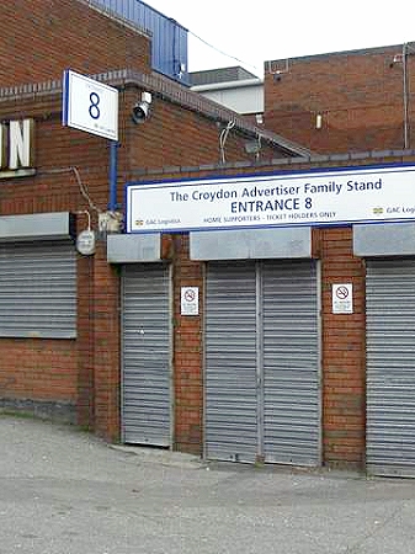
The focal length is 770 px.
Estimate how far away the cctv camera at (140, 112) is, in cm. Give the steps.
Edges: (140, 101), (140, 123)
Real size ~ 27.8 cm
Size in pixels = 123 - 101 = 22 px
Depth = focal length * real size / size in pixels = 770 * 27.8 / 22 = 973.0 cm
